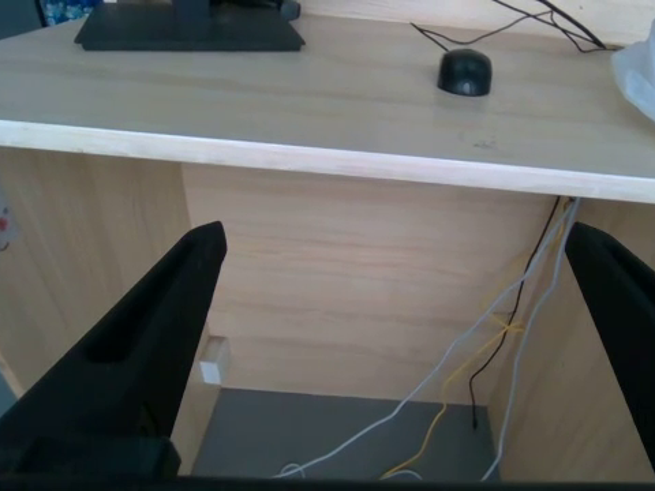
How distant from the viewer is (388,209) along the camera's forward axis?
804 millimetres

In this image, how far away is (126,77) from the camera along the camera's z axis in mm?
385

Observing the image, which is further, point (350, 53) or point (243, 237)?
point (243, 237)

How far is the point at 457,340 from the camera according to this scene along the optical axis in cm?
97.8

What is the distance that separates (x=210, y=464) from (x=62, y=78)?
36.47 inches

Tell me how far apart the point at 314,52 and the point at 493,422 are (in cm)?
95.6

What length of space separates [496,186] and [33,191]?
42.5 cm

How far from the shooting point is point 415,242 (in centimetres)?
84.4

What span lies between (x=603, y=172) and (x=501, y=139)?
2.79 inches

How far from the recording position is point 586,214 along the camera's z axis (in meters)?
0.704

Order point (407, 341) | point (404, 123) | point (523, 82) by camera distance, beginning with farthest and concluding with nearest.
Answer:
point (407, 341) > point (523, 82) > point (404, 123)

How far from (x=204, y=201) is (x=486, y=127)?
1.939 feet

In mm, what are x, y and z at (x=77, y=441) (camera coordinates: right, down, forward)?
(-37, 29, 68)

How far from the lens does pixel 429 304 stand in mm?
937

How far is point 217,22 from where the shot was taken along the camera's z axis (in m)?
0.491

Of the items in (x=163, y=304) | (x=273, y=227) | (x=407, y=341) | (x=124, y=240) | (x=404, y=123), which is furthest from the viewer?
(x=407, y=341)

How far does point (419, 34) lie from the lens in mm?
553

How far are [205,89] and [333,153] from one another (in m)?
0.151

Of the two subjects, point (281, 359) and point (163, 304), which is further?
point (281, 359)

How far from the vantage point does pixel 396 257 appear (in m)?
0.871

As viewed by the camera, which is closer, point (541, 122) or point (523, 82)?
point (541, 122)

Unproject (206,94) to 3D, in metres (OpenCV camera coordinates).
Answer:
(-0.095, -0.117, 0.357)

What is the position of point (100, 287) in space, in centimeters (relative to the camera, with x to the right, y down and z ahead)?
(-28.3, 5.3, 57.4)
